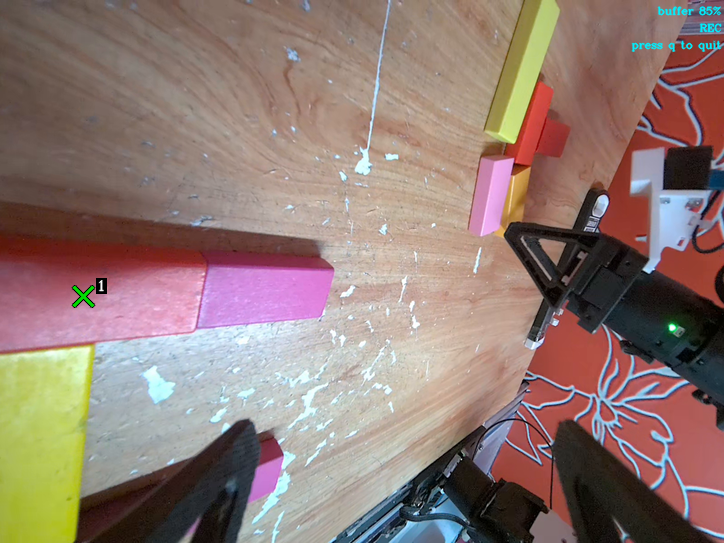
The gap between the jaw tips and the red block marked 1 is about 110 mm.
